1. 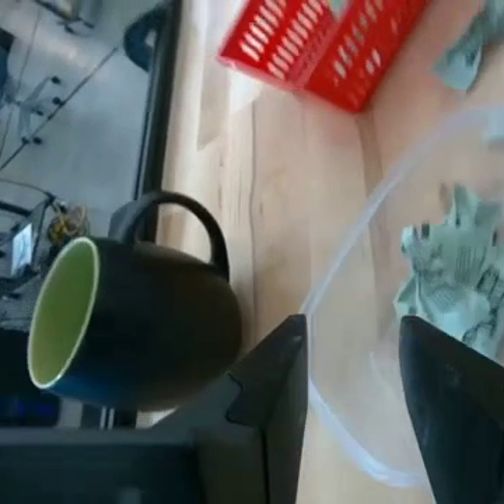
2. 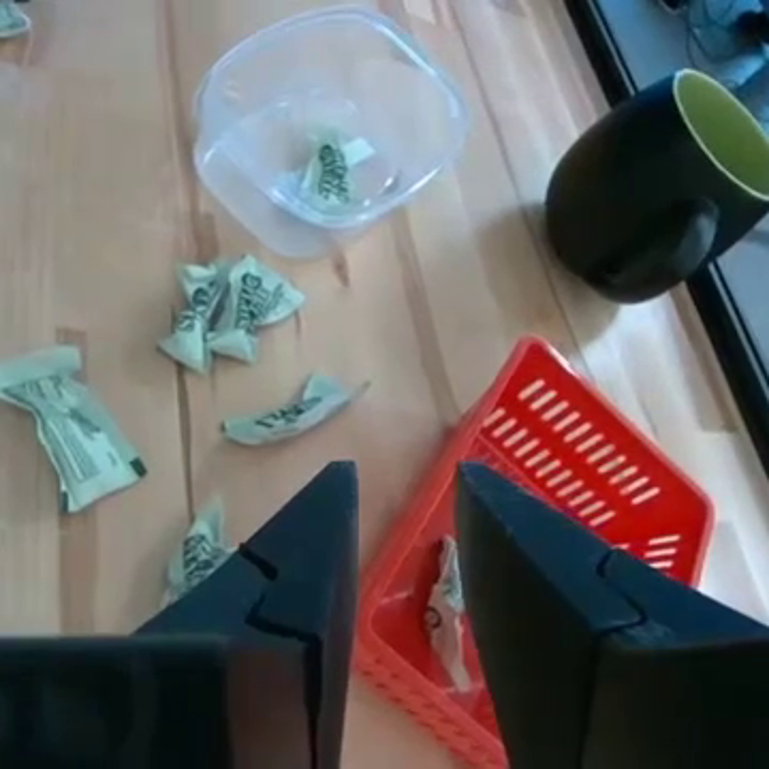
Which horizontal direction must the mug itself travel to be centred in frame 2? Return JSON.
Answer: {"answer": "left"}
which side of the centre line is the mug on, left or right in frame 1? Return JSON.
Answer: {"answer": "left"}
